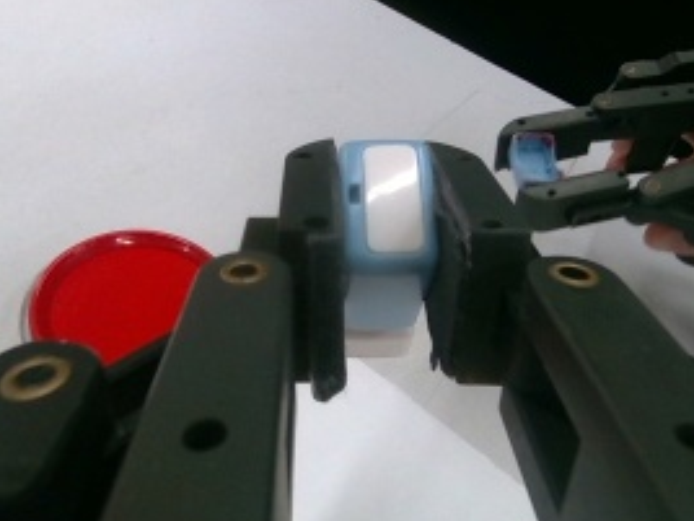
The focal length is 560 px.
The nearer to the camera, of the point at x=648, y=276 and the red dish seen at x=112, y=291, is the red dish seen at x=112, y=291.
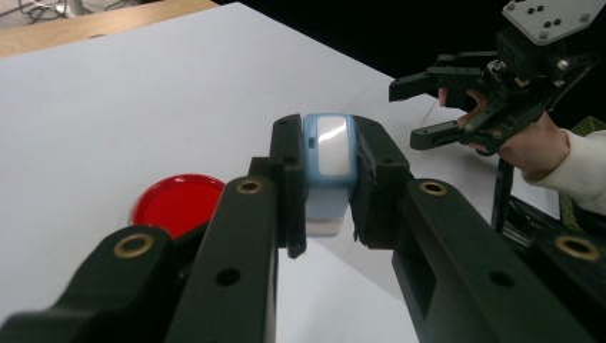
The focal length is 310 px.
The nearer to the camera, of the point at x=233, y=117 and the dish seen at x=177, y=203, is the dish seen at x=177, y=203.
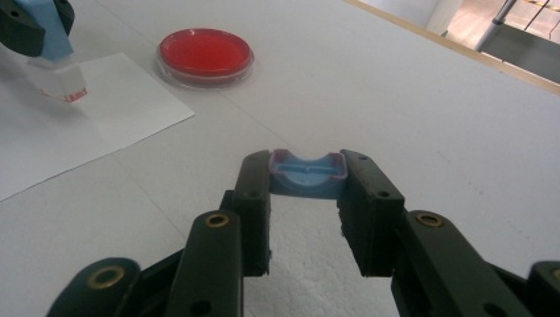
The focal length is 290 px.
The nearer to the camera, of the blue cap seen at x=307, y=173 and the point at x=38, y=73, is the blue cap seen at x=307, y=173.
